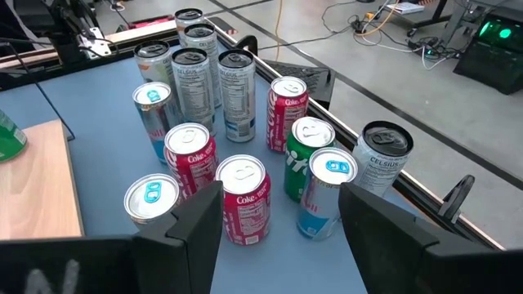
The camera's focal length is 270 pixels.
From the image, the width of the silver can @ (x=237, y=69) is estimated at 2.0 inches.
Measured end to end, the silver can @ (x=237, y=69) is approximately 6.2 inches.
